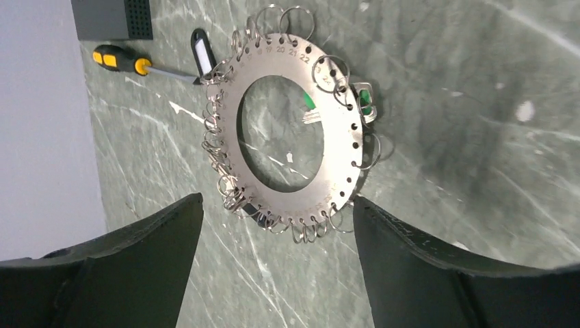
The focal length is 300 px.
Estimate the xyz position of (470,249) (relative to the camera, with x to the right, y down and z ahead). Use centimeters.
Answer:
(9.6, 4.5, 15.5)

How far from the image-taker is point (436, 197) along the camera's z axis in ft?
0.525

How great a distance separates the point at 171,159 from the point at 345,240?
23.8 centimetres

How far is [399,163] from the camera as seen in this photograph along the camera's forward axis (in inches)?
6.68

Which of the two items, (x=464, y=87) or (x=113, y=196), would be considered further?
(x=113, y=196)

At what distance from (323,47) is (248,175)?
11.9 cm

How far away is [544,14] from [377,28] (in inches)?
2.77

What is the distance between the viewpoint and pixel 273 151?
0.772 feet

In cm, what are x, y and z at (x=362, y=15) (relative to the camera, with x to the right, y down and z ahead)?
(4.0, -8.4, 16.3)

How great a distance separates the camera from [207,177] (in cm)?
30.8

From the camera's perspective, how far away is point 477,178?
0.145 metres

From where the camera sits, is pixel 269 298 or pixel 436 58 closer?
pixel 436 58

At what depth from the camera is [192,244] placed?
0.134 meters

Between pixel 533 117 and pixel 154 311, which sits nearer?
pixel 154 311

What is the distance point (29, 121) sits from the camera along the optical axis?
1.505ft

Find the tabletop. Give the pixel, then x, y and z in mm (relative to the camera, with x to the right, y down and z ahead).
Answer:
(464, 171), at (89, 3, 148)

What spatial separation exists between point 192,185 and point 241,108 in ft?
0.437

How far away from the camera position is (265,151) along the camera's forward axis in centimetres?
24.1
